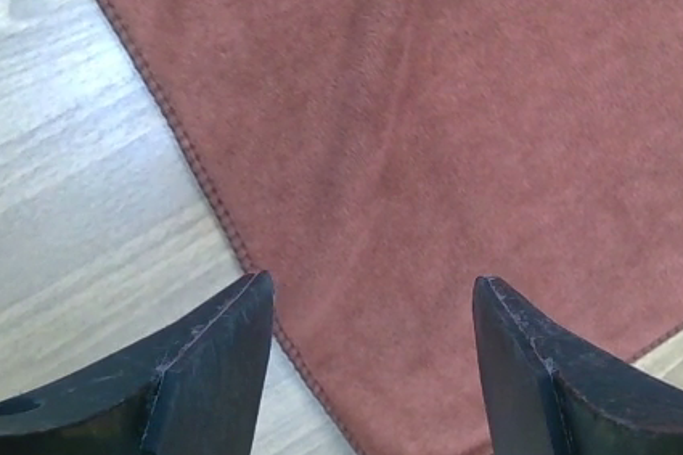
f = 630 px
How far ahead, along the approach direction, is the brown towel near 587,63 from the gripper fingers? 136 millimetres.
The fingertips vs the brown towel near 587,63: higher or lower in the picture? Lower.
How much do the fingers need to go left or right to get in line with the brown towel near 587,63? 87 millimetres to the right.
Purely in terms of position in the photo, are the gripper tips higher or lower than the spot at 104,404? Higher.
